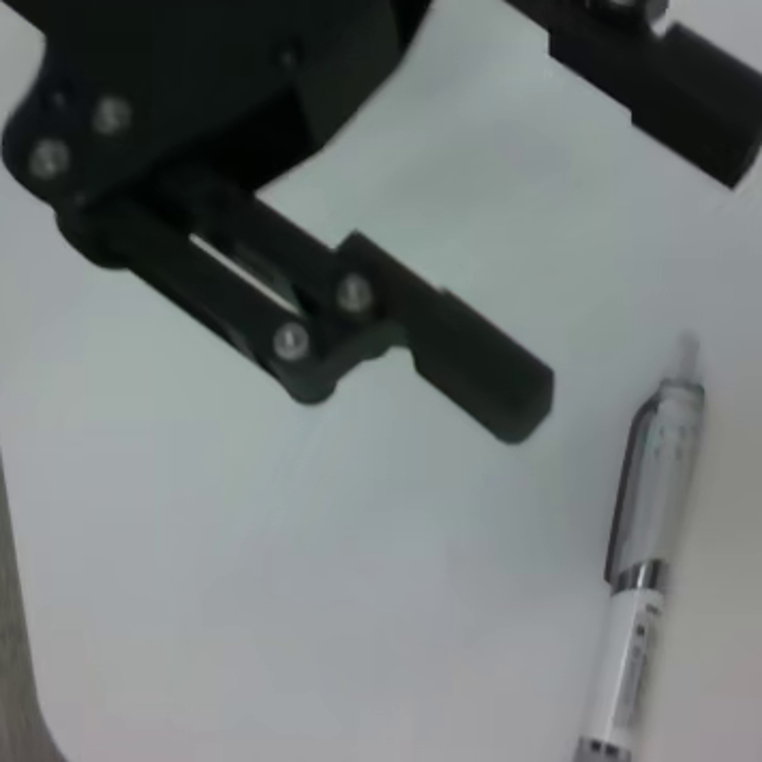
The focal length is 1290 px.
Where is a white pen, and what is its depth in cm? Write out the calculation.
Location: (664, 435)
Edge pixels: (612, 544), (672, 556)
Apparent span = sqrt((672 - 612)^2 + (556 - 544)^2) = 61 px
Physical span ≈ 1.4 cm
Distance = focal length * physical span / apparent span = 1290 * 1.4 / 61 = 29.6 cm
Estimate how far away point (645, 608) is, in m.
0.29
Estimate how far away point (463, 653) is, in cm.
30.7
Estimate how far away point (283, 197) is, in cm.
39.6
